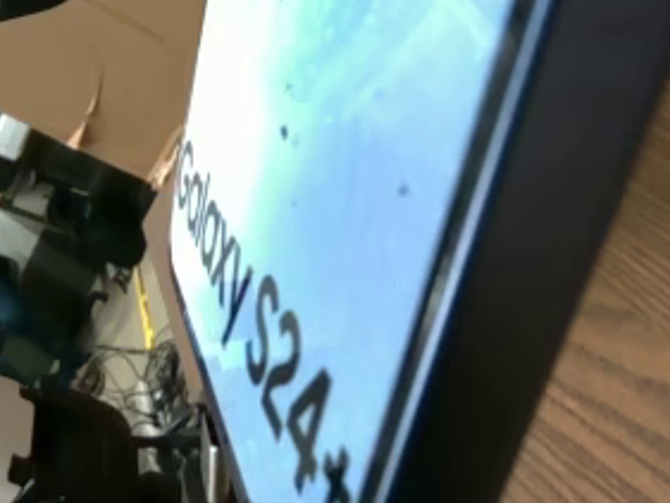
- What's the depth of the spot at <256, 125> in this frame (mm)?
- 72 mm
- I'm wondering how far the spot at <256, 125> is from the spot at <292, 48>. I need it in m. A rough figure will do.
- 0.01 m
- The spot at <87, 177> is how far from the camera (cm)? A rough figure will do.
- 418 cm
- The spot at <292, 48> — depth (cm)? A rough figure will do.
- 7 cm
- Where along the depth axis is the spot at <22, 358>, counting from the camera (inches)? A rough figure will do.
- 137 in
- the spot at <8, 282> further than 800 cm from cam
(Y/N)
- N
